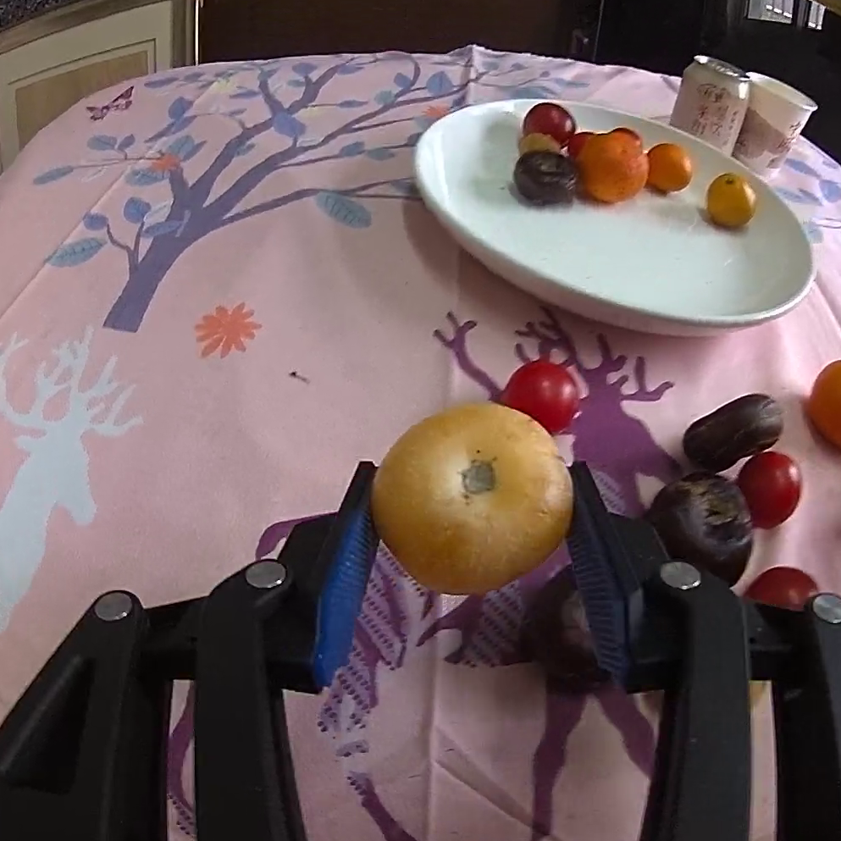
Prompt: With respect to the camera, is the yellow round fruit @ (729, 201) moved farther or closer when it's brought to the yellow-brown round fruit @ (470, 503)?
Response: closer

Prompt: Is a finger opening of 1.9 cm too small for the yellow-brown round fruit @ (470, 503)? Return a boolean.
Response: true

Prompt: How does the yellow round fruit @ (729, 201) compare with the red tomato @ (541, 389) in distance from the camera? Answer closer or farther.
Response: farther

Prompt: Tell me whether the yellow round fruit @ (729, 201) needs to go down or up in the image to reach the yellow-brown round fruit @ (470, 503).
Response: down

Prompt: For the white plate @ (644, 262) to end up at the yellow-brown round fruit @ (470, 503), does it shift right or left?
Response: left

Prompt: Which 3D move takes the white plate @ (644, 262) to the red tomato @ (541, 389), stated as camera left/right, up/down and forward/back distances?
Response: left by 7.3 cm / down by 6.4 cm / back by 9.3 cm

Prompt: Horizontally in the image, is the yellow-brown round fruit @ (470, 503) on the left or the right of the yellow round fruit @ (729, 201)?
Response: left

